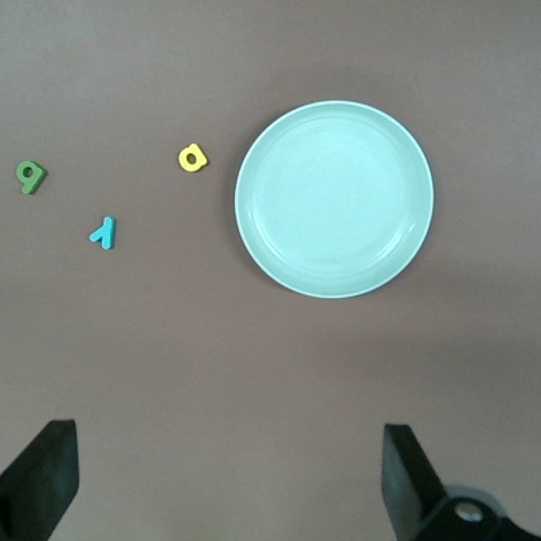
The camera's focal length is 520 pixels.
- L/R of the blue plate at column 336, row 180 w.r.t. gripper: right
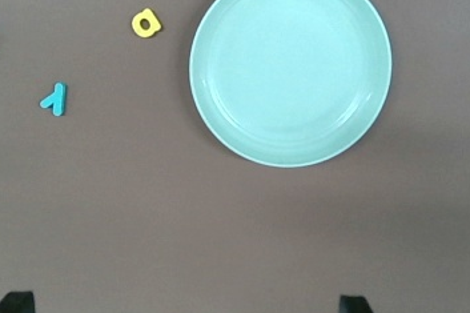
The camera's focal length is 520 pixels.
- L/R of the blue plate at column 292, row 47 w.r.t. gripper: right
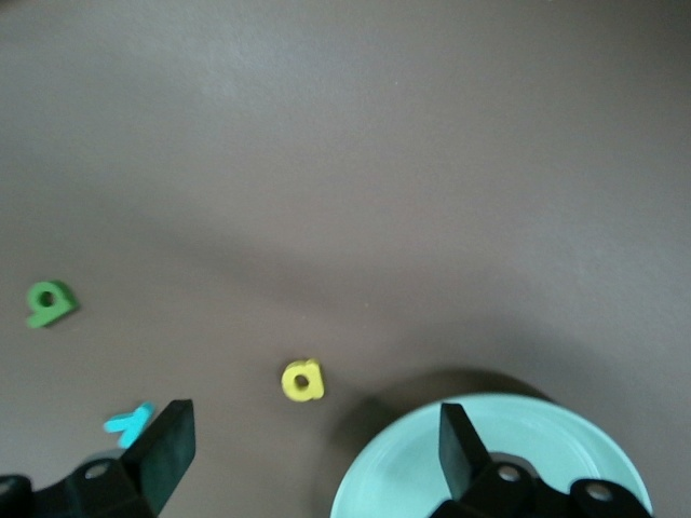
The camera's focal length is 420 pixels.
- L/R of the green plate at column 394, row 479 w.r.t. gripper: right
